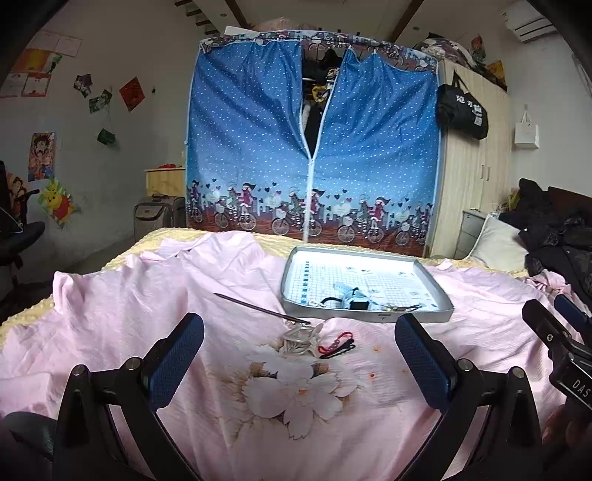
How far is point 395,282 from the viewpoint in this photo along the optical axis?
20.19 inches

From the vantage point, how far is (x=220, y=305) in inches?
13.63

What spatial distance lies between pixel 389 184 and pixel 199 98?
4.070 ft

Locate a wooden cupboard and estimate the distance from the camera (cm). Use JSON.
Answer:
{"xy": [473, 173], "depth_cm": 110.9}

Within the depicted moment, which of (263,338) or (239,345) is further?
(263,338)

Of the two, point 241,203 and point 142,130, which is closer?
point 241,203

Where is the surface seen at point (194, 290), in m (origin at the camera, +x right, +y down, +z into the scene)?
(-0.169, 0.068, 0.343)

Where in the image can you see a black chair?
[18,236]

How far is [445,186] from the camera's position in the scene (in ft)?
3.86

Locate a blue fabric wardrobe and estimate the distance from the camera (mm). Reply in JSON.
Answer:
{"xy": [310, 158], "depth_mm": 1138}

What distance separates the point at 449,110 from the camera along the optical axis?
2.937ft

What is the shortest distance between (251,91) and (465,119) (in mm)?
1246

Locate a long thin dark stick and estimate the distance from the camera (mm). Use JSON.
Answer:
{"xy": [255, 307], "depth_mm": 369}

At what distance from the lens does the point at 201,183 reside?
1.23m

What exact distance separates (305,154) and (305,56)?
690 mm

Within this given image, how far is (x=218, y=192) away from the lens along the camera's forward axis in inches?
48.52

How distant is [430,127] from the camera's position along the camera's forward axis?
40.39 inches

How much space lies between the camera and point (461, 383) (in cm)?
5.1

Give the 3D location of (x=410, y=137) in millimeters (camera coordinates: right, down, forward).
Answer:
(629, -628, 1043)

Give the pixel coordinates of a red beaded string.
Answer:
[336, 342]

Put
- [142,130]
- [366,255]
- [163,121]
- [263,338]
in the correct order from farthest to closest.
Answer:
[163,121]
[142,130]
[366,255]
[263,338]

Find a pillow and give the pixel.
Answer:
(496, 248)

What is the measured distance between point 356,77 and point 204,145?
3.140 ft
